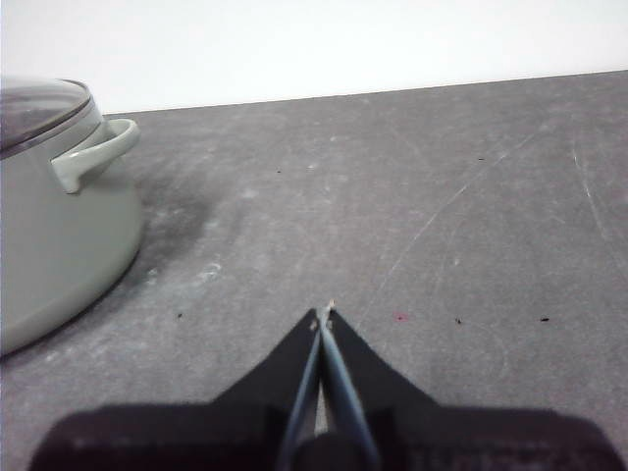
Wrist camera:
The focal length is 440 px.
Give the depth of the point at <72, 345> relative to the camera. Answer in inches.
12.3
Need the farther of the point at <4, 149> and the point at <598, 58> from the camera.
point at <598, 58>
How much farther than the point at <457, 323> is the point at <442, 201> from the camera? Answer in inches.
5.1
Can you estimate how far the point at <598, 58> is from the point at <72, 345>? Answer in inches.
30.6
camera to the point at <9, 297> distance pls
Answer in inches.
10.8
